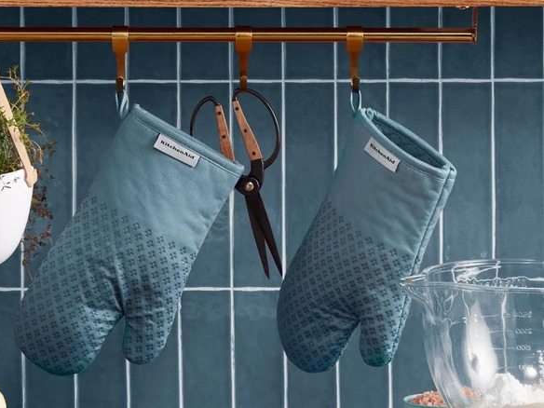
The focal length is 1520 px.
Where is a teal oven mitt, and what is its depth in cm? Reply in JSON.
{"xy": [127, 247], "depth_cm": 166.9}
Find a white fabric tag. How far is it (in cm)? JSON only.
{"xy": [176, 150], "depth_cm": 167.8}
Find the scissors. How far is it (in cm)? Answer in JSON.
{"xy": [255, 170], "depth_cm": 174.0}
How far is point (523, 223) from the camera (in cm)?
193.9
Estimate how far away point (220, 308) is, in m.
1.947
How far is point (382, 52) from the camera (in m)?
1.931
